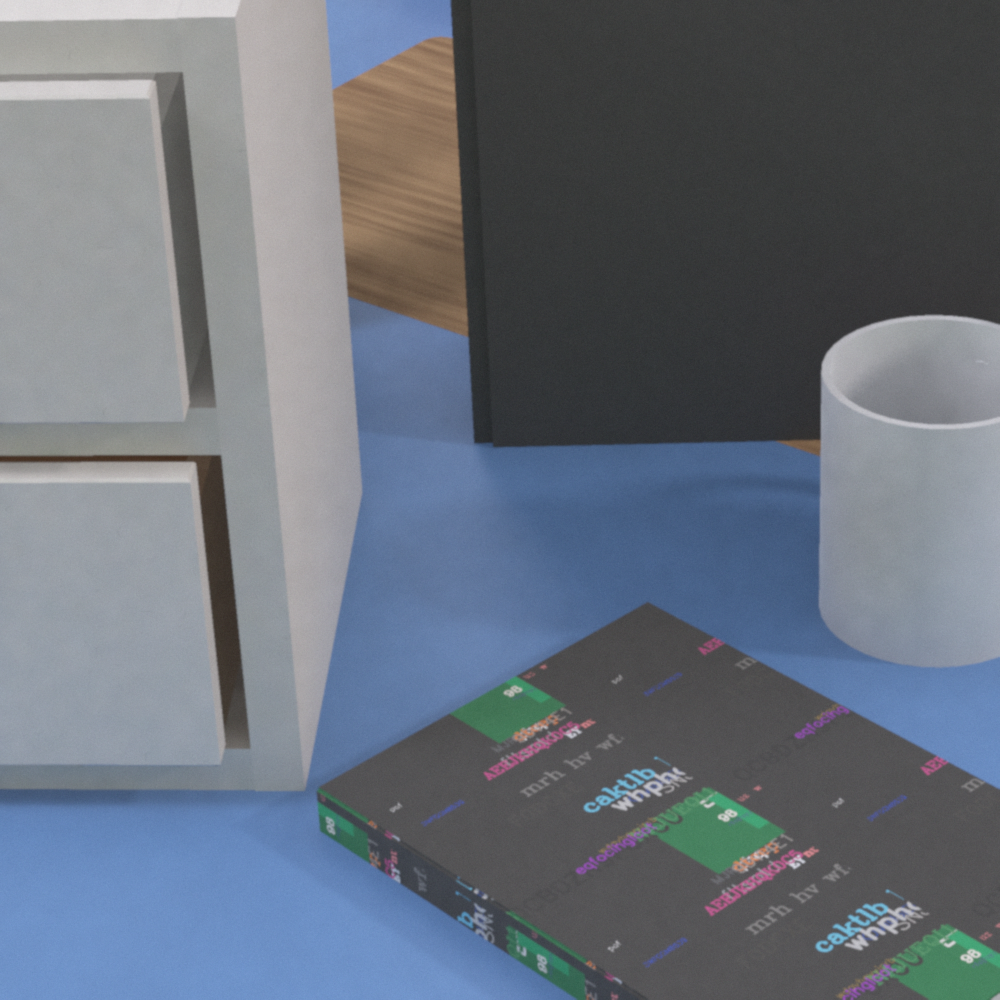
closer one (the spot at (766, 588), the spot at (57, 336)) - the spot at (57, 336)
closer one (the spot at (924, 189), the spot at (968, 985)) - the spot at (968, 985)
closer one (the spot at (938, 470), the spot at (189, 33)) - the spot at (189, 33)
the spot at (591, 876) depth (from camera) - 1034 mm
